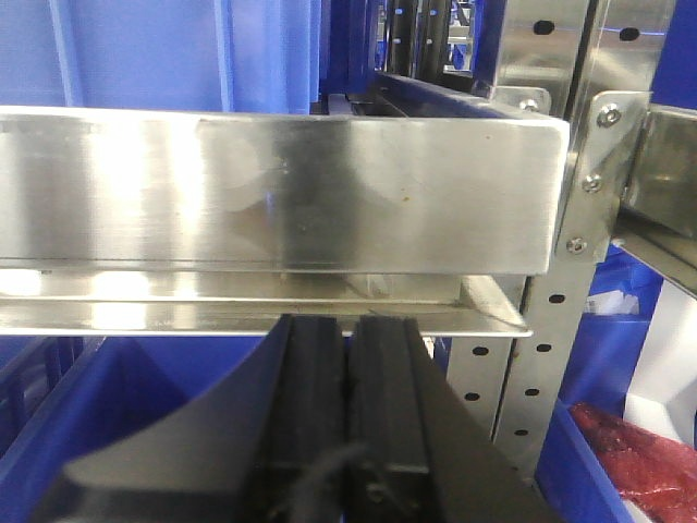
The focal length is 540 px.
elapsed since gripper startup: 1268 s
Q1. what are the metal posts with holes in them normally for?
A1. They hold up the shelves or beams of a rack.

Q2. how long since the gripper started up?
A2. It's been 1268 s since gripper startup.

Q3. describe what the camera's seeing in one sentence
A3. Shiny metal shelving with beams bolted to perforated posts, blue bins or panels around it, a red crinkly item at lower right and dark blurry gripper fingers in the foreground.

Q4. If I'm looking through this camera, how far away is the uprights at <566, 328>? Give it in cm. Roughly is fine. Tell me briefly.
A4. I'd say 43 cm.

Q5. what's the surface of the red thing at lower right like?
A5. crinkled and shiny

